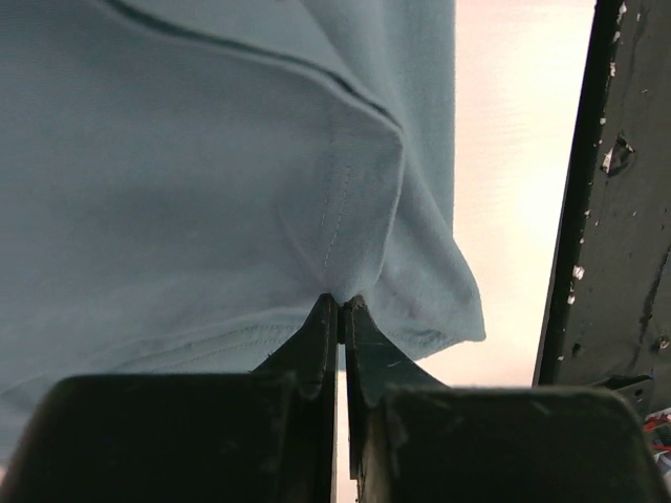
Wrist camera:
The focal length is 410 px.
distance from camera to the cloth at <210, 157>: 0.148 m.
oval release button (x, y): Not visible.
